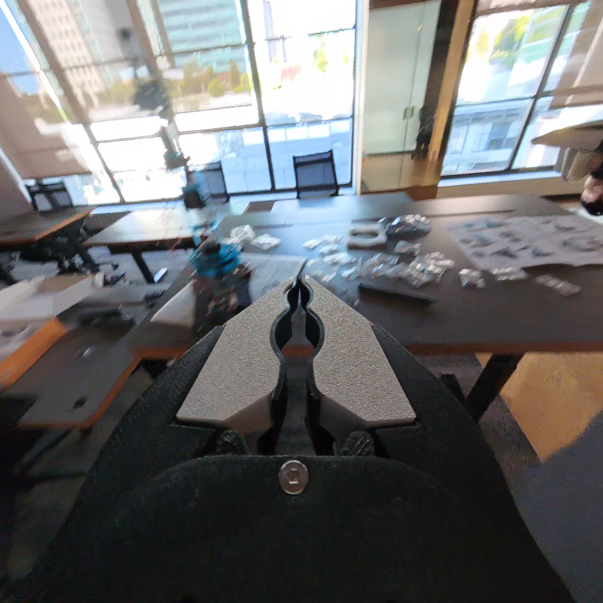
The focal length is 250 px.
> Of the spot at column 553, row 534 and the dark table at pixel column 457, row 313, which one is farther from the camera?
the dark table at pixel column 457, row 313
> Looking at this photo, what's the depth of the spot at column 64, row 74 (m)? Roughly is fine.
3.10 m
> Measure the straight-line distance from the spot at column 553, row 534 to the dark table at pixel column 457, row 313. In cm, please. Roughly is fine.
34 cm
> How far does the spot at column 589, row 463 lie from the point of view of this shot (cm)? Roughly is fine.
24 cm
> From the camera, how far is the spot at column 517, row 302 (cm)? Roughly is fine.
51 cm
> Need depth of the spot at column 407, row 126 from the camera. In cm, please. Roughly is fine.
276 cm
